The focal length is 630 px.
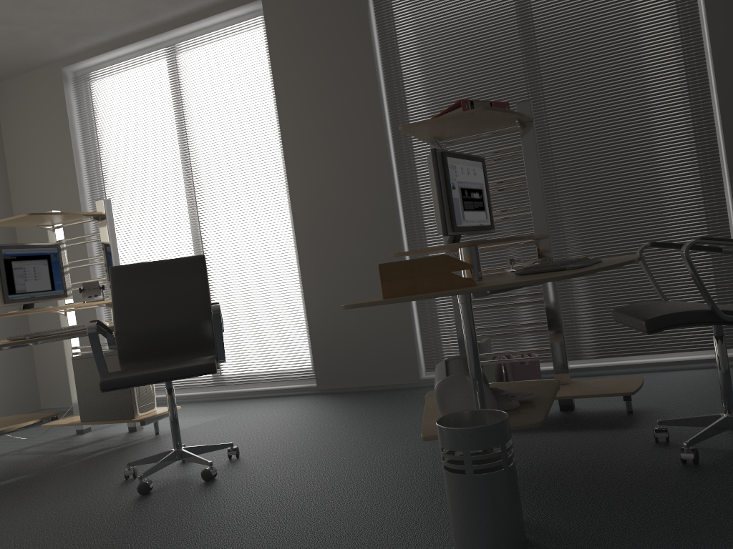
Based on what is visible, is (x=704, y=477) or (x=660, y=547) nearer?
(x=660, y=547)

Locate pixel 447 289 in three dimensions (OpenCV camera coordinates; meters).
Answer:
(0.27, 0.05, 2.08)

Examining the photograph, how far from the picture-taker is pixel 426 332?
4.39 metres

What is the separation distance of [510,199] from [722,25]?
151 centimetres

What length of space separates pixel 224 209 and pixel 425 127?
8.09 ft

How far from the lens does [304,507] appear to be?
2336mm

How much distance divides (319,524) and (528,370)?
1986mm

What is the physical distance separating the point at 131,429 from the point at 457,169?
113 inches

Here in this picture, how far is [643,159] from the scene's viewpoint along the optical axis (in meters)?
3.83

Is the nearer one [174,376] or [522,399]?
[522,399]

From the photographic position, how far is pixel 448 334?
14.2ft

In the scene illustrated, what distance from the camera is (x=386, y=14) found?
172 inches

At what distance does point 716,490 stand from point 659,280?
2.07 m

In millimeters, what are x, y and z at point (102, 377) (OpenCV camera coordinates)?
(-1134, 442, 2729)

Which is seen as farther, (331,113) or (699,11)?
(331,113)

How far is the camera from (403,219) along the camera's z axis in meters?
4.47

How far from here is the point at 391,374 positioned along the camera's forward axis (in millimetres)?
4430

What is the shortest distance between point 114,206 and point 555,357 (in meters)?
3.89

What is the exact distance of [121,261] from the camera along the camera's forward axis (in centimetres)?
536

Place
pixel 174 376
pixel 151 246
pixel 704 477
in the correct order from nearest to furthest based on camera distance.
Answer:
1. pixel 704 477
2. pixel 174 376
3. pixel 151 246

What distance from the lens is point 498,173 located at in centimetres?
415

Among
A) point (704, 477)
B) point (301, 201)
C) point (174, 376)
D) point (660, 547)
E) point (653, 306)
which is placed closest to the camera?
point (660, 547)

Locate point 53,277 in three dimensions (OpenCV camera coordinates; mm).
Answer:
(-2001, 16, 4056)
